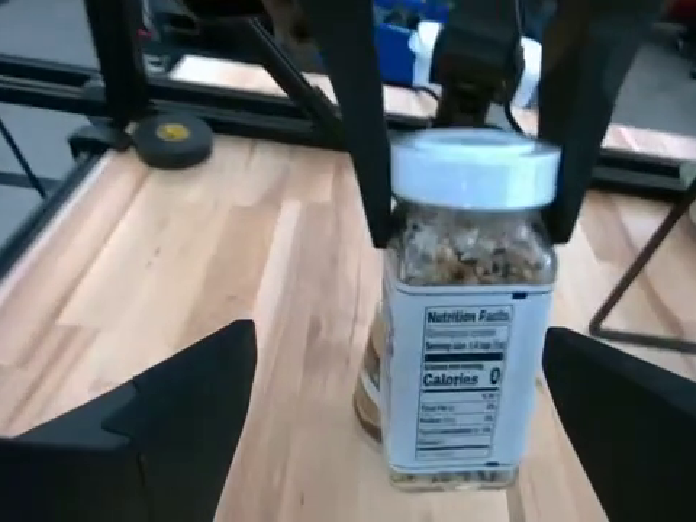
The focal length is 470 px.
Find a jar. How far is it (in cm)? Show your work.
Location: (470, 258)
Opposite edges: (383, 303), (546, 318)
Size in pixels = sqrt((546 - 383)^2 + (318 - 303)^2) = 164 px
Physical size ≈ 4.4 cm
Depth = focal length * physical size / size in pixels = 470 * 4.4 / 164 = 12.6 cm
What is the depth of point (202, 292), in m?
0.364
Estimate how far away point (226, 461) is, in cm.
8.9
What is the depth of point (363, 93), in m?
0.119
